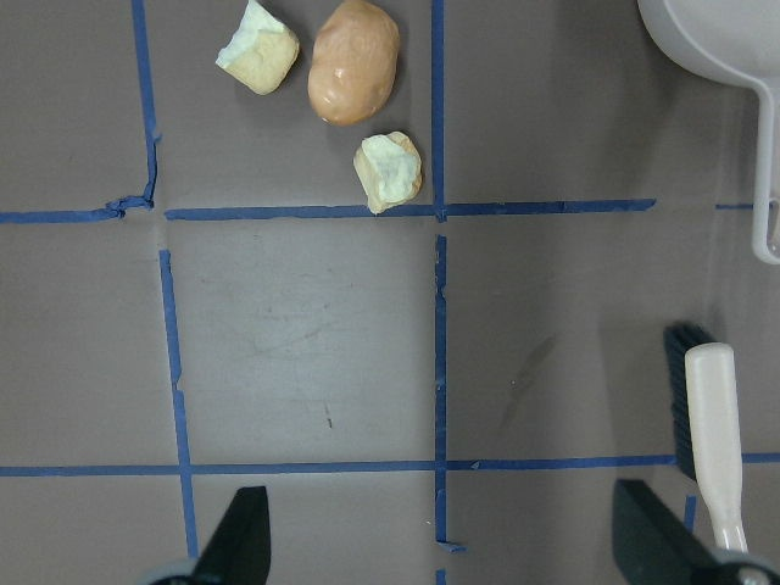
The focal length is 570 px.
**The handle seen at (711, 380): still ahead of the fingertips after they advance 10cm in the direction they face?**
Yes.

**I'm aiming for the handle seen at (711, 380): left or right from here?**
right

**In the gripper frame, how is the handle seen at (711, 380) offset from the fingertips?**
24.3cm right, 4.6cm down, 29.6cm forward.

